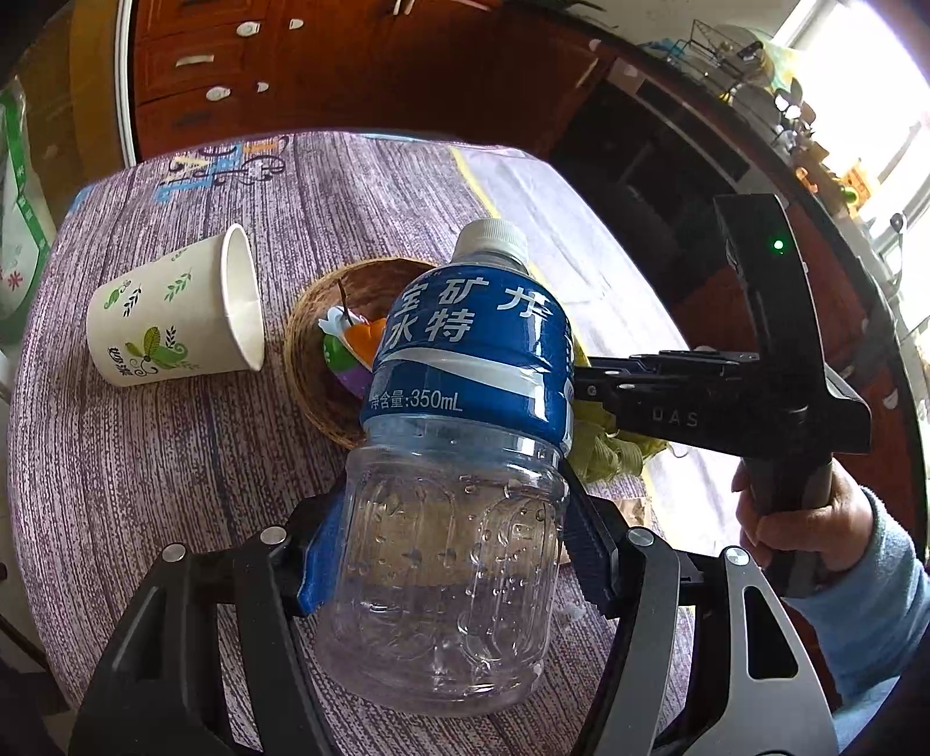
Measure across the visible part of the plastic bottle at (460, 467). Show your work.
Real span ≈ 5.6 cm
Endpoints: (355, 449), (567, 486)
Span in pixels = √((567 - 355)² + (486 - 449)²) = 215 px
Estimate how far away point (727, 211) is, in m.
0.098
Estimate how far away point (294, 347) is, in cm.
14.4
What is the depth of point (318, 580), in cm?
6.8
